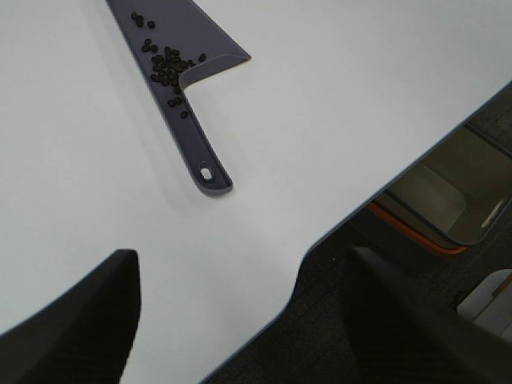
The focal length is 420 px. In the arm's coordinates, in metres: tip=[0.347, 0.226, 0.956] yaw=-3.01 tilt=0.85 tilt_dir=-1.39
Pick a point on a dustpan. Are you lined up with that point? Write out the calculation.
Dustpan: at (191, 35)
Spot straight below the gripper: (247, 347)
Offset right in the image: about -0.062 m
Offset up in the image: about 0.330 m
Image right, in the arm's axes = (cos(yaw), sin(yaw)) = (cos(-3.01), sin(-3.01)) = (-0.991, -0.131)
Image up, in the arm's axes = (-sin(yaw), cos(yaw)) = (0.131, -0.991)
Move = offset right * image right + offset up * image up = -0.062 * (-0.991, -0.131) + 0.330 * (0.131, -0.991) = (0.105, -0.319) m
New position = tip + move = (0.347, 0.226) + (0.105, -0.319) = (0.452, -0.093) m
Distance to move = sqrt(0.105^2 + (-0.319)^2) = 0.336 m
Lined up (within 0.02 m)? 0.336 >= 0.02, so no
